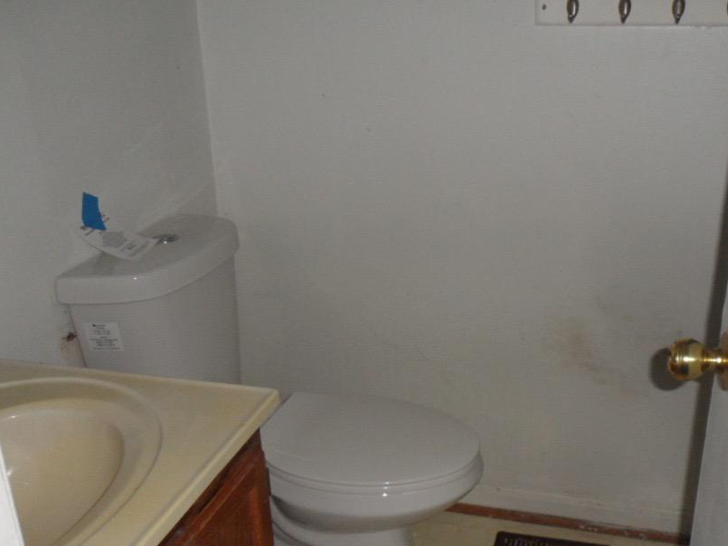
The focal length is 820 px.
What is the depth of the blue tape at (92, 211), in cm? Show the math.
Opposite edges: (94, 194), (94, 230)
Real span ~ 6.3 cm
Span in the image = 230 - 194 = 36 px
Distance from the camera = focal length * real span / span in the image = 820 * 6.3 / 36 = 143.5 cm
